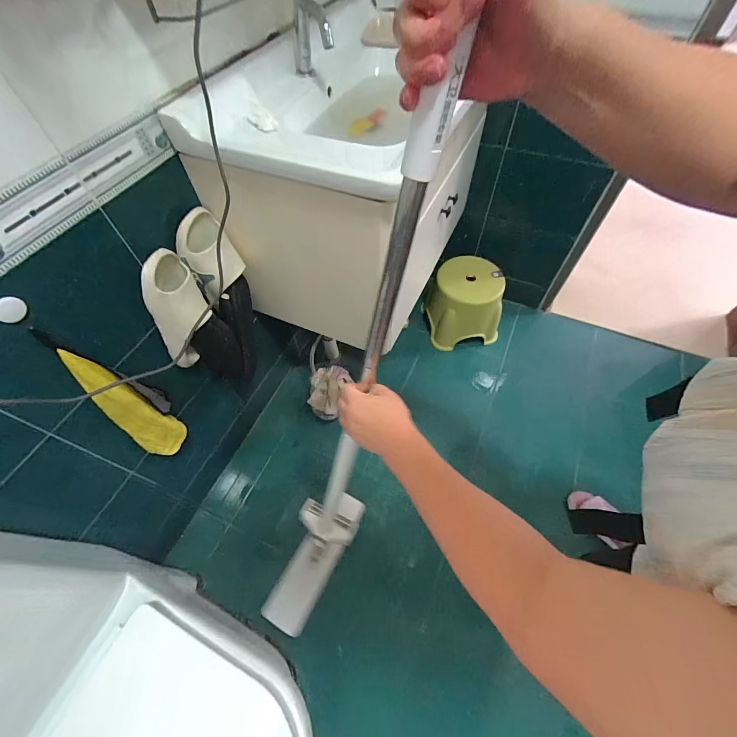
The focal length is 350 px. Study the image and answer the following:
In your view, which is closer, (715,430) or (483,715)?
(715,430)

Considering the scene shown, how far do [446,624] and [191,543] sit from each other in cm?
85.4

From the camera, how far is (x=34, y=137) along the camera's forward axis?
49.3 cm

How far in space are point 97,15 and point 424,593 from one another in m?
1.52

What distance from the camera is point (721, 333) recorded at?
5.171 feet

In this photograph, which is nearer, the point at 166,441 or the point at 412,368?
the point at 166,441

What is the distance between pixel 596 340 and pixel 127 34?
1752 millimetres

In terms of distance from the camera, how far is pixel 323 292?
0.98m

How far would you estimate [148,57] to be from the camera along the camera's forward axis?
59.5 centimetres

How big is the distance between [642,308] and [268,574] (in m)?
1.89

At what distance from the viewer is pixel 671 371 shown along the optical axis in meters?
1.45

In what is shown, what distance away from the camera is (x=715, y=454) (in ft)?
0.69

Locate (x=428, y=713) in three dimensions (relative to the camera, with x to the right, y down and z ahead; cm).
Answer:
(17.6, 100.7, 102.0)

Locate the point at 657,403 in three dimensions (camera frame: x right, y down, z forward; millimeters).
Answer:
(359, 43, 434)

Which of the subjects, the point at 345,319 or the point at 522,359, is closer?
the point at 345,319

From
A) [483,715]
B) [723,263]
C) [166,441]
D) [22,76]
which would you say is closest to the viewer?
[22,76]

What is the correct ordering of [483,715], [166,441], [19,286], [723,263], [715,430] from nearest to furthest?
1. [715,430]
2. [19,286]
3. [166,441]
4. [483,715]
5. [723,263]

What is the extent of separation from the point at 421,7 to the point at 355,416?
37.5cm

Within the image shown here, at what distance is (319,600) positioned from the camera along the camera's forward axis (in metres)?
1.08

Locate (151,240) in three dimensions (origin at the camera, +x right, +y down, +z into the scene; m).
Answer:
(-0.429, -0.254, 0.692)

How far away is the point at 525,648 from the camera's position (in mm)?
243

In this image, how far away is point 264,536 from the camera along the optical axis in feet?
3.94

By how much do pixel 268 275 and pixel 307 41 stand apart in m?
0.58
